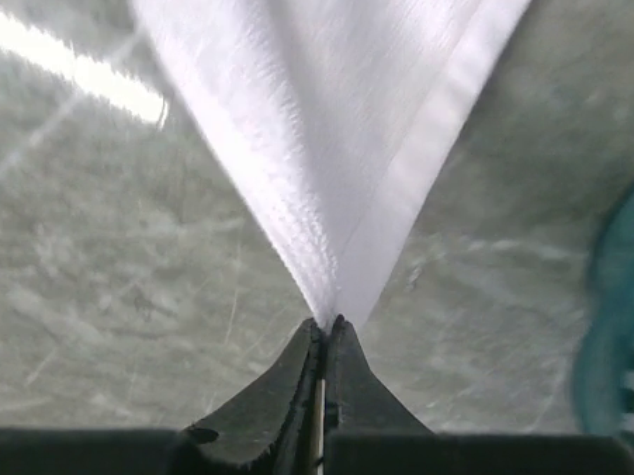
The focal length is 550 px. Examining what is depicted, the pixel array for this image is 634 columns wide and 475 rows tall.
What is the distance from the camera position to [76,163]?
0.816 feet

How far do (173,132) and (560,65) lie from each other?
161 millimetres

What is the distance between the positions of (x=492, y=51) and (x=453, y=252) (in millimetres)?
89

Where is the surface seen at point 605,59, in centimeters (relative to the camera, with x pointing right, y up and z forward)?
(11.4, 7.1, 21.5)

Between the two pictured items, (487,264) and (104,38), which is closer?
(104,38)

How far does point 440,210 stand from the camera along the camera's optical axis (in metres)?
0.246

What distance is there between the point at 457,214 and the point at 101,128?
0.158m

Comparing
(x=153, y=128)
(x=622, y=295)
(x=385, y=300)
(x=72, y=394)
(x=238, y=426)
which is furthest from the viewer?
(x=72, y=394)

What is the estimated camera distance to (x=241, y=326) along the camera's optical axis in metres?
0.278

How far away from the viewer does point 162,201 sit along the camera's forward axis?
253 mm

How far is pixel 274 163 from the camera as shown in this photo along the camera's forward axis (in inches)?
8.95

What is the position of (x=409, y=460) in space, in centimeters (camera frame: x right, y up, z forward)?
(0.6, -1.3, 3.2)

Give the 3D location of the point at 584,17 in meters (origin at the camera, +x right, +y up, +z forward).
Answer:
(0.103, 0.085, 0.210)

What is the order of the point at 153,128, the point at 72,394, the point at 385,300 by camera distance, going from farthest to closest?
the point at 72,394
the point at 385,300
the point at 153,128

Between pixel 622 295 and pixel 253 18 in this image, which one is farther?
pixel 253 18

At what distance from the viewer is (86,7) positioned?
0.730 feet

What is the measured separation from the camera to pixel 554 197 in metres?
0.240

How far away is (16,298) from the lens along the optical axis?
27.9 cm

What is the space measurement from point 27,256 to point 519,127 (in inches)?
9.17

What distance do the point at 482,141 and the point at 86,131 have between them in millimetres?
168

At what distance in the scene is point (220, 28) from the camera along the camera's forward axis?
0.218 metres

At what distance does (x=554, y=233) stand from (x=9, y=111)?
9.59 inches
